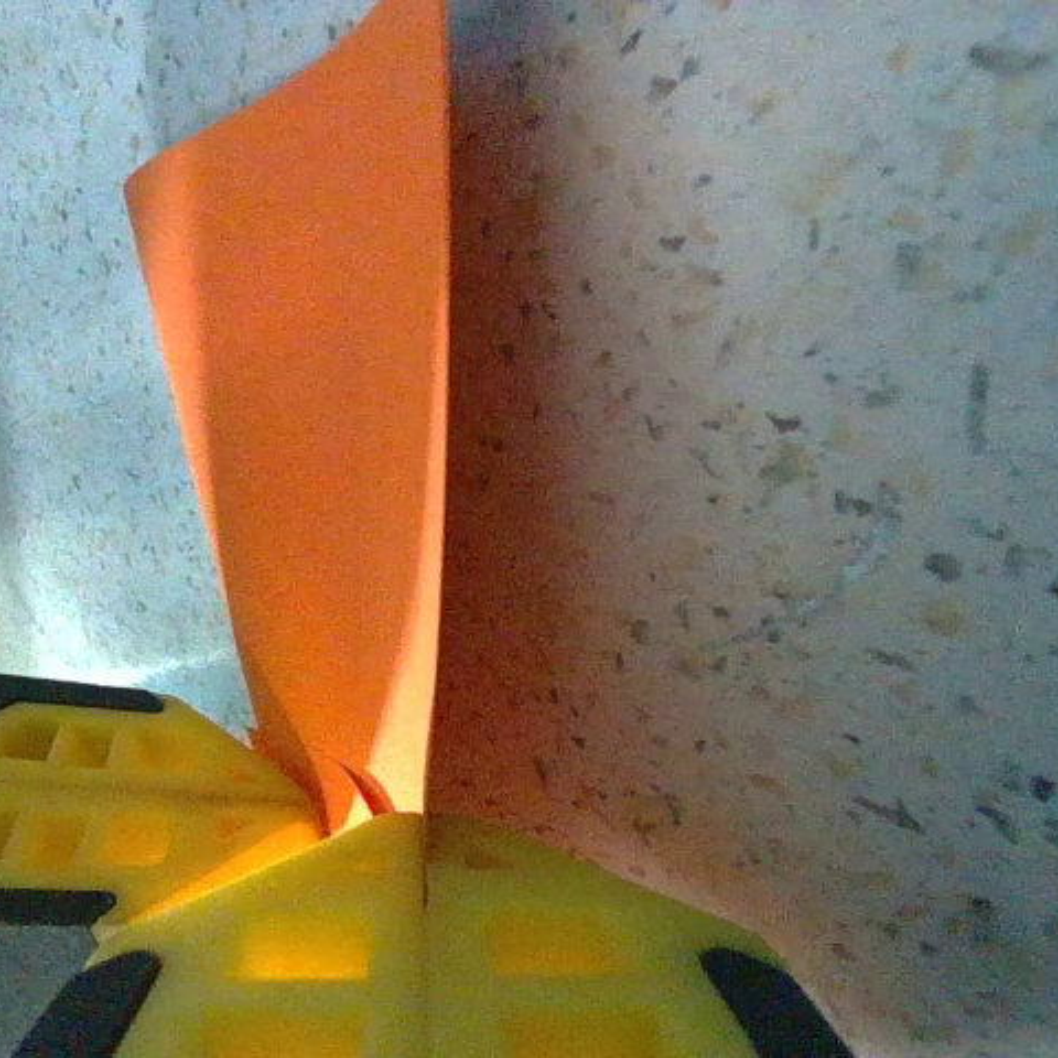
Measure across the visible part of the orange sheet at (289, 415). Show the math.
Real span ≈ 10.7 cm
Edges: (286, 83), (294, 778)
Span in the image = √((294 - 286)² + (778 - 83)²) = 695 px
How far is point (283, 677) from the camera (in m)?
0.143
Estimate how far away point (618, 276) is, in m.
0.078
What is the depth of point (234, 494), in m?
0.139
